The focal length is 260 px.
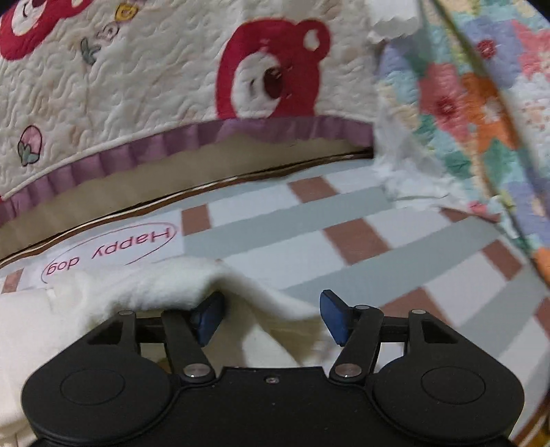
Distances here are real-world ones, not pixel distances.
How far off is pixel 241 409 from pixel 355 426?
0.02 metres

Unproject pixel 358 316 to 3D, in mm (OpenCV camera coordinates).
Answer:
(32, 31, 95)

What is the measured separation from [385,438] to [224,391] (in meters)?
0.04

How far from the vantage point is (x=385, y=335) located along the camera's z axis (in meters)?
0.08

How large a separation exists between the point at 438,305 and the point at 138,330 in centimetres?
25.0

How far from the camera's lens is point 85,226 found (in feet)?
1.16

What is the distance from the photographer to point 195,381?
52 mm

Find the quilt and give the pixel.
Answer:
(137, 86)

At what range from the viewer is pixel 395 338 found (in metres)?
0.08

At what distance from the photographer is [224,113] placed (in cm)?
33.0

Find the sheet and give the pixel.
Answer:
(343,240)

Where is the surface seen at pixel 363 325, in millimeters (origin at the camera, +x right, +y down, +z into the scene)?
(29, 30, 81)

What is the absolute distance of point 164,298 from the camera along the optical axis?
0.09m

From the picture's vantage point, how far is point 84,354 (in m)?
0.05

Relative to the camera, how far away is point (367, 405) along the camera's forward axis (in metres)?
0.04

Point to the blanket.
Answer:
[481,102]
